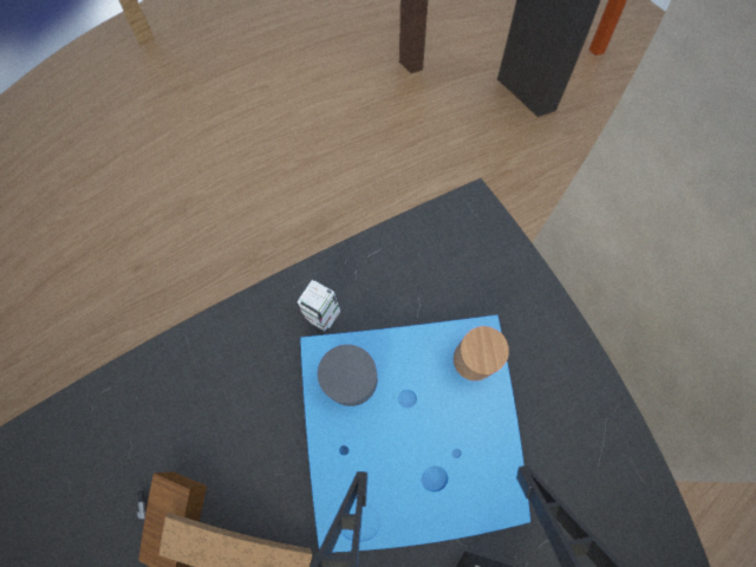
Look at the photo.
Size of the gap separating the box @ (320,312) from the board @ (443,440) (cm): 0.7 cm
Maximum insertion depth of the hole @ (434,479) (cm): 1.0 cm
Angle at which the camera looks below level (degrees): 67°
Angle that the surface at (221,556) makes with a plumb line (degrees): 72°
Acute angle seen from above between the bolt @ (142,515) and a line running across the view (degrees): 82°
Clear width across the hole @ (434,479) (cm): 2.4 cm
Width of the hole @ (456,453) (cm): 0.9 cm
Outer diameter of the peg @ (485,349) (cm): 4.2 cm
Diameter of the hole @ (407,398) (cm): 1.7 cm
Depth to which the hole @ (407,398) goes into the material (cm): 0.7 cm
